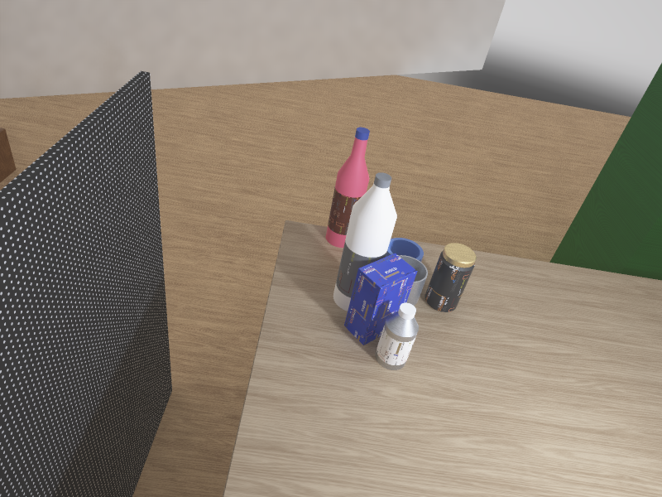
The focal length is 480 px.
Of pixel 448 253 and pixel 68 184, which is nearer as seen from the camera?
pixel 68 184

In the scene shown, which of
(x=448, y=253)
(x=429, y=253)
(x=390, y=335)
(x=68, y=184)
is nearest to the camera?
(x=68, y=184)

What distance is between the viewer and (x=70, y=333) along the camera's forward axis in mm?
883

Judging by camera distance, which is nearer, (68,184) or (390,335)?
(68,184)

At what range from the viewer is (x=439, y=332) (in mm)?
1033

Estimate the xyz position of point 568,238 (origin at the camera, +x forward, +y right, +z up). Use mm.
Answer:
(2456, 1208, 53)

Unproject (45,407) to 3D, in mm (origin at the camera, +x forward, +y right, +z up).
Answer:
(834, -493, -276)

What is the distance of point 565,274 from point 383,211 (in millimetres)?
662

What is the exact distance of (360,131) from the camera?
3.464 ft

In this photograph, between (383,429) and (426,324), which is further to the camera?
(426,324)

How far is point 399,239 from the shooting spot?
3.930ft

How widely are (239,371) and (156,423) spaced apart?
36.4cm

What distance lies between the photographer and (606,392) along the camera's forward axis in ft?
3.20

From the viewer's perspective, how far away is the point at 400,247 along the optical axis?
47.78 inches

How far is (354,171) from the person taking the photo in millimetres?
1095

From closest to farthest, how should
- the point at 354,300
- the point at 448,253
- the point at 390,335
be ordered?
1. the point at 390,335
2. the point at 354,300
3. the point at 448,253

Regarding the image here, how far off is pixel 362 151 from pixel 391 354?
17.79 inches

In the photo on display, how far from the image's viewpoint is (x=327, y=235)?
4.013 ft

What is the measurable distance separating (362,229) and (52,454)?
70.6cm

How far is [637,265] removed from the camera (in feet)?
6.51

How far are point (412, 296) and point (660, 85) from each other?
5.387 ft

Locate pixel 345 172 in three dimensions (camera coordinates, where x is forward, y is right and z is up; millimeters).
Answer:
(1103, 33, 173)

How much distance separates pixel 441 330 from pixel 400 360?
0.543 ft
